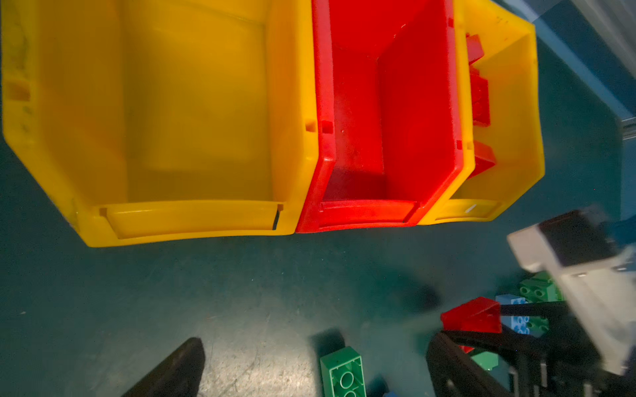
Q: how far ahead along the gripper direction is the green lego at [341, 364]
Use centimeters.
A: 5.2 cm
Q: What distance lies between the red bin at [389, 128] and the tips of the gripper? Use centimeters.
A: 19.4 cm
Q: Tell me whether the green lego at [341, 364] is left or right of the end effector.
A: right
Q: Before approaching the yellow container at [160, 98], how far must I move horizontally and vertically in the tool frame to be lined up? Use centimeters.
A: 11.1 cm to the left, then 8.2 cm up
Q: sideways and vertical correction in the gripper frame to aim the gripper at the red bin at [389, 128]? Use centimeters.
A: 7.7 cm to the right, then 5.5 cm up
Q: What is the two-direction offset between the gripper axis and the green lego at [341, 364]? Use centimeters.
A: 2.4 cm to the right, then 10.8 cm down
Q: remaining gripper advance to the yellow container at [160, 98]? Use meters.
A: 0.119 m
